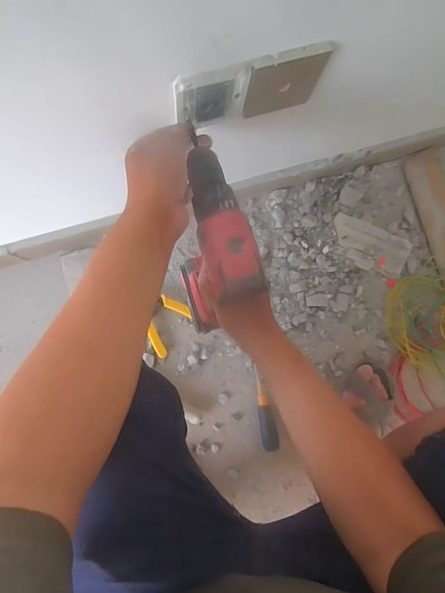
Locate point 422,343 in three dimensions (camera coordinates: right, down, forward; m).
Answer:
(0.406, 0.095, 0.706)

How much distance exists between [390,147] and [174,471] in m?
0.707

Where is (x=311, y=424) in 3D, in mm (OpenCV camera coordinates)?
(92, 132, 360)

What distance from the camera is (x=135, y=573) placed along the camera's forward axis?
0.304 m

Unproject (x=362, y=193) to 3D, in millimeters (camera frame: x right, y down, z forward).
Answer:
(304, -225, 757)

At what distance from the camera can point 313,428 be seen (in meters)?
0.359

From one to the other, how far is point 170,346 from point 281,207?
36.3 cm

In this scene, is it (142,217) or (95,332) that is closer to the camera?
(95,332)

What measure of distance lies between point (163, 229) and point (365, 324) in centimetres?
56.3

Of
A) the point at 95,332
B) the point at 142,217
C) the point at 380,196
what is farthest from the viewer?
the point at 380,196

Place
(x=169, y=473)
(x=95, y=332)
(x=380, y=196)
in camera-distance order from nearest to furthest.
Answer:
(x=95, y=332) → (x=169, y=473) → (x=380, y=196)

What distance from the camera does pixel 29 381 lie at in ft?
0.797

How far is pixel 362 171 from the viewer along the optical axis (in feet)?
2.427

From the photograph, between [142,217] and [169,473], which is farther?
[169,473]

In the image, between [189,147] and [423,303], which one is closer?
[189,147]

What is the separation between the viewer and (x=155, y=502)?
0.329 meters

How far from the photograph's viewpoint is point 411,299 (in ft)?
2.408

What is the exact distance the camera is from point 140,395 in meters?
0.343

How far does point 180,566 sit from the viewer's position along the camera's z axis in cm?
32.7

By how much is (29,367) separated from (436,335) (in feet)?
2.380

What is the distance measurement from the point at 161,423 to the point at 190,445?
0.354m

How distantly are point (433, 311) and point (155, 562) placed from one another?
0.675 meters

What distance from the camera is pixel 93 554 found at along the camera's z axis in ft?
0.965
